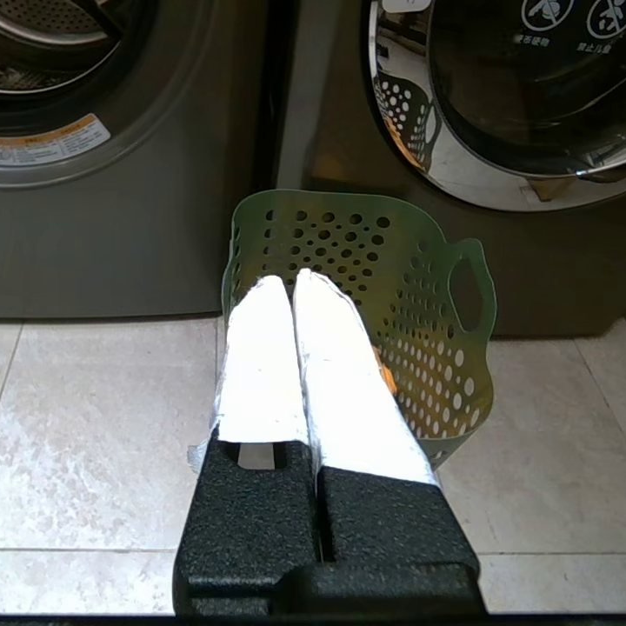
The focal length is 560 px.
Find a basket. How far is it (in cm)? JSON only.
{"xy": [367, 240], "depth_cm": 83.0}
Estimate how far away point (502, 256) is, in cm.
89.3
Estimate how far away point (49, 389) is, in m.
0.901
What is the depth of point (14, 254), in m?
0.868
